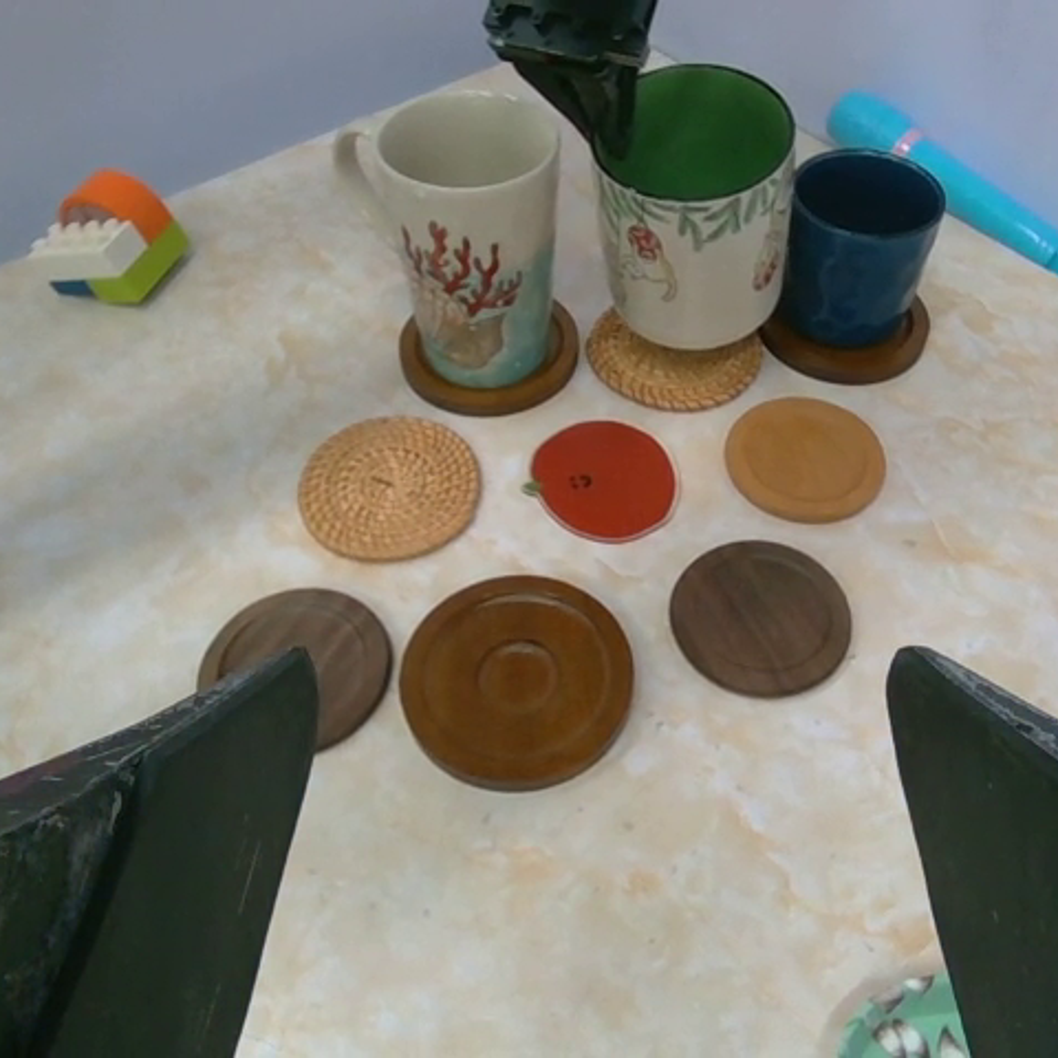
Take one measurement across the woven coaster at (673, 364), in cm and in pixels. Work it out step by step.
Real size ~ 10.5 cm
Edge pixels: (584, 350), (753, 380)
Apparent size = sqrt((753 - 584)**2 + (380 - 350)**2) = 172 px
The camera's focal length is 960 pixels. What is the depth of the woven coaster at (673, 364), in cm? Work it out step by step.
Distance from the camera = focal length * real size / apparent size = 960 * 10.5 / 172 = 58.6 cm
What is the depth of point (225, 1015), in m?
0.113
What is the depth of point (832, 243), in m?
0.529
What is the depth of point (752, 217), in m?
0.473
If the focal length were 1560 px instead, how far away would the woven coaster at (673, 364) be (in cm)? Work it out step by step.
Distance from the camera = focal length * real size / apparent size = 1560 * 10.5 / 172 = 95.2 cm
